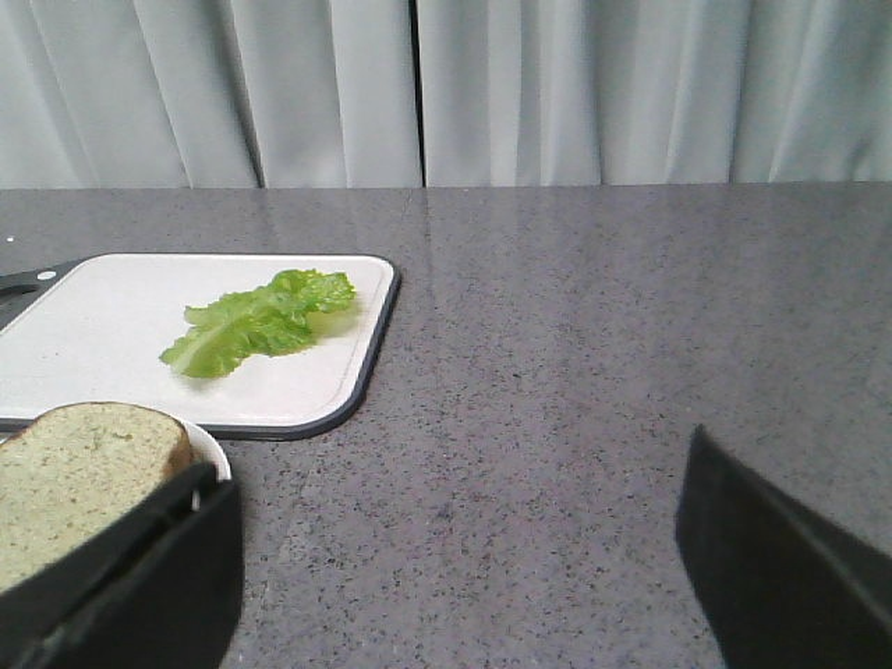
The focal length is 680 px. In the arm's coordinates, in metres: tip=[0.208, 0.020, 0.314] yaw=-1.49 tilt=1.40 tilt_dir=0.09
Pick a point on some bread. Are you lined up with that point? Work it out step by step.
Bread: at (77, 467)
Going straight down, the gripper lands: below the picture
Gap right in the picture ≈ -0.192 m
Gap up in the picture ≈ 0.168 m
Picture right, in the arm's axes = (cos(yaw), sin(yaw)) = (cos(-1.49), sin(-1.49)) = (0.081, -0.997)
Picture up, in the arm's axes = (-sin(yaw), cos(yaw)) = (0.997, 0.081)
Move = gap right × picture right + gap up × picture up = -0.192 × (0.081, -0.997) + 0.168 × (0.997, 0.081) = (0.152, 0.205) m
Goal = tip + move = (0.208, 0.020) + (0.152, 0.205) = (0.360, 0.225) m
Length of the move = √(0.152² + 0.205²) = 0.255 m
Lined up (within 0.02 m)? 0.255 ≥ 0.02, so no
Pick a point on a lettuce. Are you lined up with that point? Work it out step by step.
Lettuce: at (258, 321)
Going straight down, the gripper lands: below the picture
Gap right in the picture ≈ -0.159 m
Gap up in the picture ≈ 0.364 m
Picture right, in the arm's axes = (cos(yaw), sin(yaw)) = (cos(-1.49), sin(-1.49)) = (0.081, -0.997)
Picture up, in the arm's axes = (-sin(yaw), cos(yaw)) = (0.997, 0.081)
Move = gap right × picture right + gap up × picture up = -0.159 × (0.081, -0.997) + 0.364 × (0.997, 0.081) = (0.350, 0.188) m
Goal = tip + move = (0.208, 0.020) + (0.350, 0.188) = (0.558, 0.208) m
Length of the move = √(0.350² + 0.188²) = 0.397 m
Lined up (within 0.02 m)? 0.397 ≥ 0.02, so no
